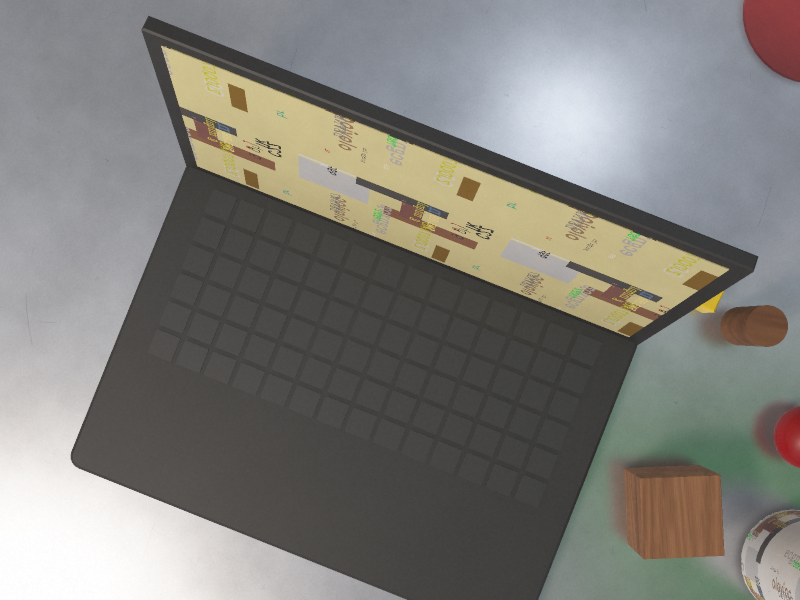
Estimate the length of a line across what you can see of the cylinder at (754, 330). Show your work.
Physical span ≈ 2.3 cm
Edges: (754, 306), (754, 345)
Apparent span = 345 - 306 = 39 px
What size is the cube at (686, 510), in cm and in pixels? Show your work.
Physical span ≈ 5.9 cm
Edges: (626, 514), (721, 509)
Apparent span = sqrt((721 - 626)^2 + (514 - 509)^2) = 95 px
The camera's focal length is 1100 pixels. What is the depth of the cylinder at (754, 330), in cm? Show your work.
Depth = focal length * physical span / apparent span = 1100 * 2.3 / 39 = 64.9 cm
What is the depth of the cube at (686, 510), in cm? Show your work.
Depth = focal length * physical span / apparent span = 1100 * 5.9 / 95 = 68.3 cm
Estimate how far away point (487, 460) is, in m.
0.691
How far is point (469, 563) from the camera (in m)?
0.691
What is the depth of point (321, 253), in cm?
69.5
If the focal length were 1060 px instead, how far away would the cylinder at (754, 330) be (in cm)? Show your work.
Depth = focal length * physical span / apparent span = 1060 * 2.3 / 39 = 62.5 cm
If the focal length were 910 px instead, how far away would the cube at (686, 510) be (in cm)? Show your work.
Depth = focal length * physical span / apparent span = 910 * 5.9 / 95 = 56.5 cm
